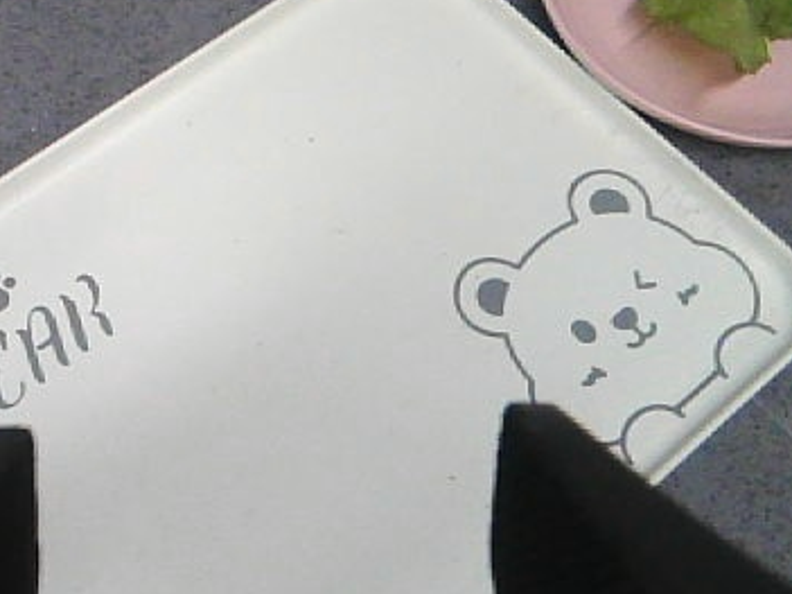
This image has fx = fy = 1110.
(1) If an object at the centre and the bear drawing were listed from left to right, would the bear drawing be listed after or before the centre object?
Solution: after
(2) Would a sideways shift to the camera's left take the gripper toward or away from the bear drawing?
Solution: away from
